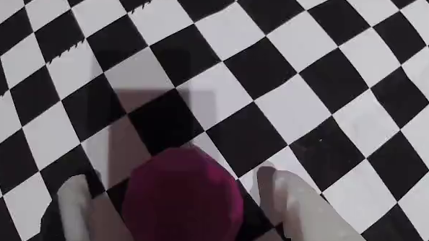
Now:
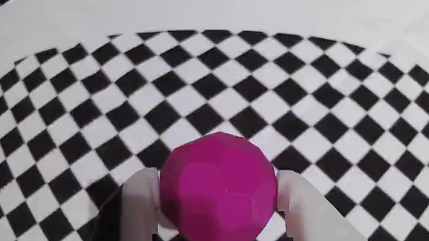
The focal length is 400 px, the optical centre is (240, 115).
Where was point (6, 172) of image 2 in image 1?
out of view
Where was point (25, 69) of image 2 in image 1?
out of view
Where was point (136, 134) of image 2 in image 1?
[224, 27]
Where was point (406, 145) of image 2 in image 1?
out of view
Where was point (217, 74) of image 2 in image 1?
out of view
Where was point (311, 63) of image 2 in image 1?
out of view
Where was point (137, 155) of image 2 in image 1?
[226, 62]
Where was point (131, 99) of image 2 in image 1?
out of view
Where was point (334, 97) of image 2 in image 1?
out of view
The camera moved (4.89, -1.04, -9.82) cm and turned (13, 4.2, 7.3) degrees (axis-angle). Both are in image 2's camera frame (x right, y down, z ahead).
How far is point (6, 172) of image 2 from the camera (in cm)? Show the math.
In image 1: out of view, so can't triangulate
Depth ≈ 22.9 cm
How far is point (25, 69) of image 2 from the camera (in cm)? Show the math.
In image 1: out of view, so can't triangulate
Depth ≈ 28.5 cm
